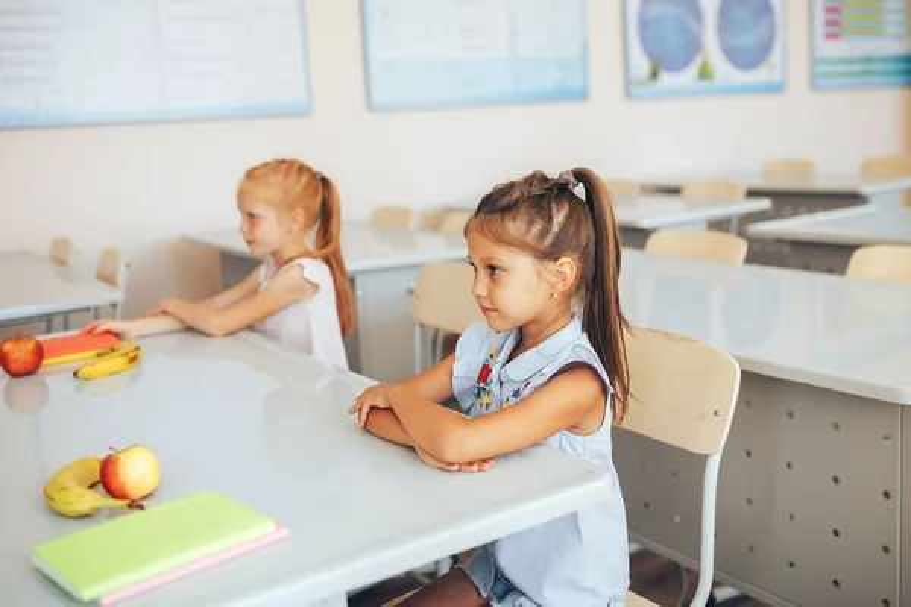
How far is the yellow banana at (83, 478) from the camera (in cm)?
109.7
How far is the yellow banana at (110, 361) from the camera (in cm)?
174.2
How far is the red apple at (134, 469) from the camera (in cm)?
110.1
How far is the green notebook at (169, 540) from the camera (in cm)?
95.8
